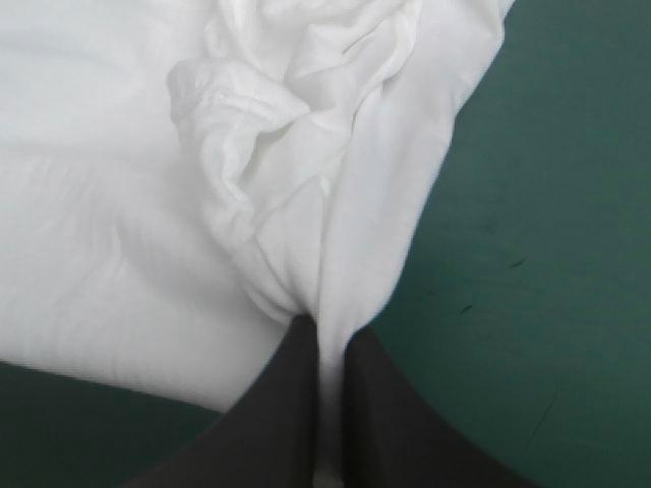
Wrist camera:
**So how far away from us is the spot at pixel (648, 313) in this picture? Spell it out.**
nine inches

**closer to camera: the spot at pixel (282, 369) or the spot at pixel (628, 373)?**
the spot at pixel (282, 369)

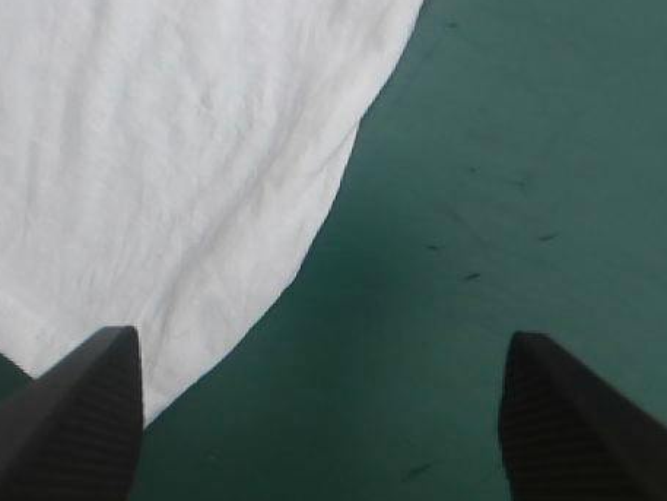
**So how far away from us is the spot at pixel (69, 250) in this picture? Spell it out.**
eleven inches

